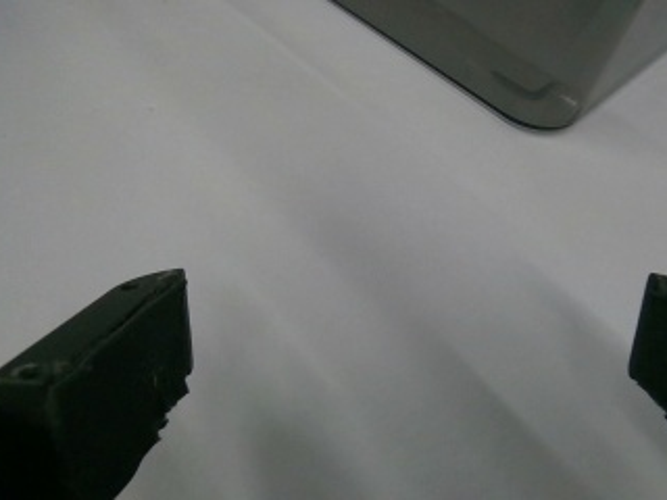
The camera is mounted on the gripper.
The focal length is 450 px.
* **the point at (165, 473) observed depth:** 4.3 inches
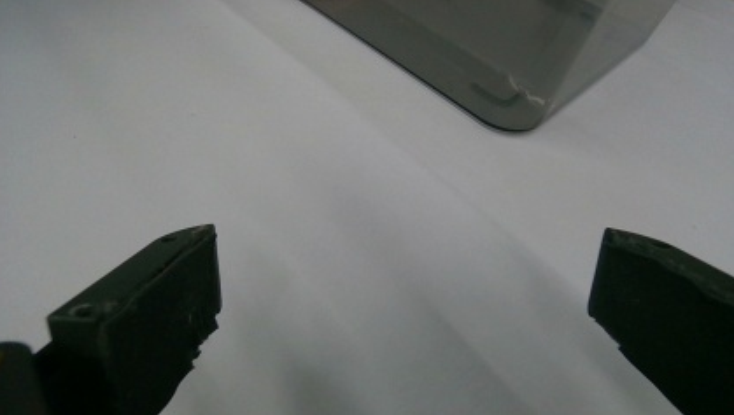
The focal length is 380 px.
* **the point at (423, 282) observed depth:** 5.4 inches
